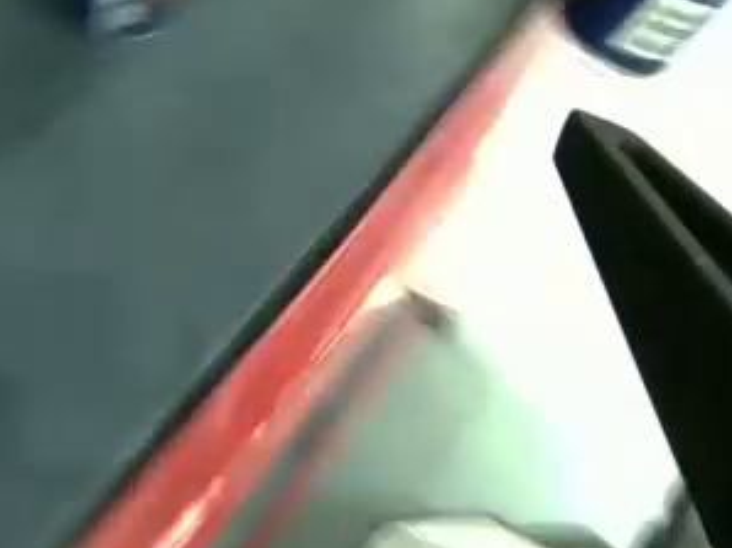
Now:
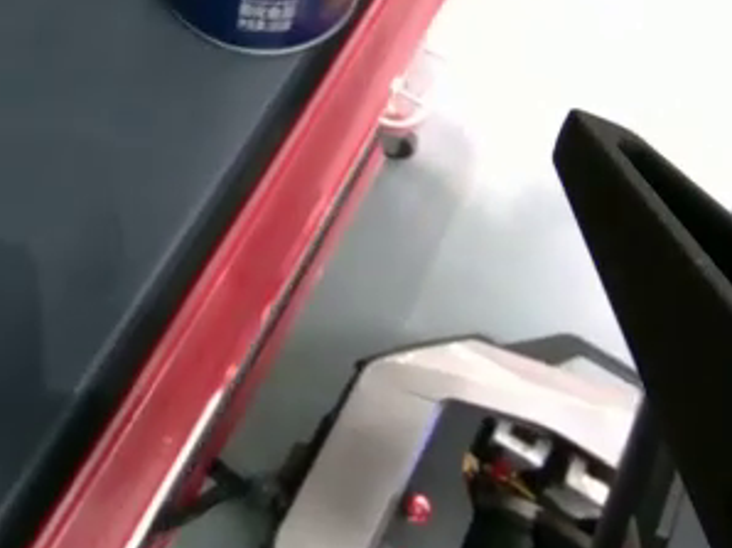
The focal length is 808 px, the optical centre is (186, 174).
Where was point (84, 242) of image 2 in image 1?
[147, 374]
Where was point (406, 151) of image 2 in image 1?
[442, 325]
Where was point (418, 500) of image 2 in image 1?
out of view
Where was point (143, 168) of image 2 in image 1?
[194, 328]
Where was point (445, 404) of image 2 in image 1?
out of view
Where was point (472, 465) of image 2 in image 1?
out of view
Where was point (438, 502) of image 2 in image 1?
out of view
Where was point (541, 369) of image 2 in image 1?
out of view
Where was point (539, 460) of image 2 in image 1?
out of view
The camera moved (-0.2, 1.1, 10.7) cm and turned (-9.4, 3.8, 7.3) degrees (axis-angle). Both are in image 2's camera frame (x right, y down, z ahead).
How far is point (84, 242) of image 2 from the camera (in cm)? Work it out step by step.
Same point in image 1: (147, 374)
Lens distortion: small
Corrected for the turn = (147, 374) rotated by (9.4, -3.8, -7.3) degrees = (112, 245)
Parallax in x = 112 - 84 = 28 px
Pixels from centre = 112 - 186 = -74 px
Depth = (focal length * move right - pixels from centre * move ahead) / parallax = (808 * (-0.2) - (-74) * 10.7) / 28 = (-161.6 - (-791.8)) / 28 = 630.2 / 28 = 22.5 cm
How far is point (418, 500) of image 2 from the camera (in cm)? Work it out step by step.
Same point in image 1: out of view, so can't triangulate
Depth by eye ~ 92.0 cm
